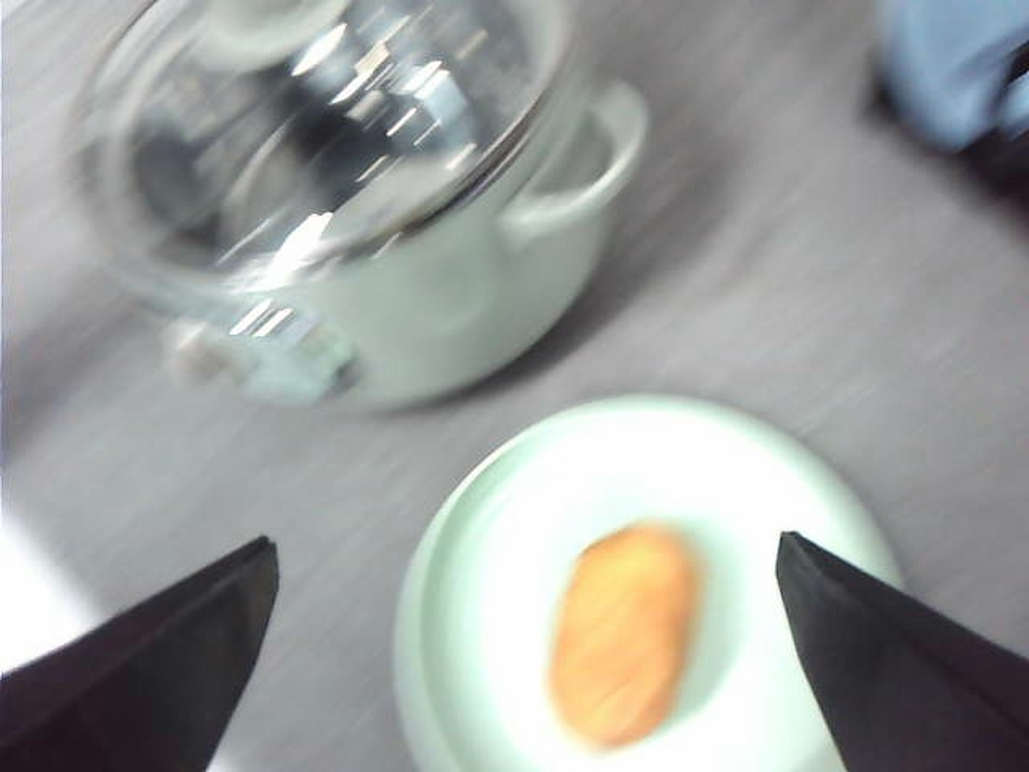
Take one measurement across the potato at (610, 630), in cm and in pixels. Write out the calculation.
Physical size ≈ 5.0 cm
Opposite edges: (560, 616), (685, 651)
Apparent size = sqrt((685 - 560)^2 + (651 - 616)^2) = 130 px
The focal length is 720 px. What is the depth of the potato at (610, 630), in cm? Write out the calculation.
Distance = focal length * physical size / apparent size = 720 * 5.0 / 130 = 27.7 cm
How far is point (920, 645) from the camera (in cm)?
8.6
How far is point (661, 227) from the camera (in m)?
0.418
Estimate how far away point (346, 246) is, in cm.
27.8
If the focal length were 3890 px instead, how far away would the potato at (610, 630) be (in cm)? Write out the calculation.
Distance = focal length * physical size / apparent size = 3890 * 5.0 / 130 = 149.6 cm
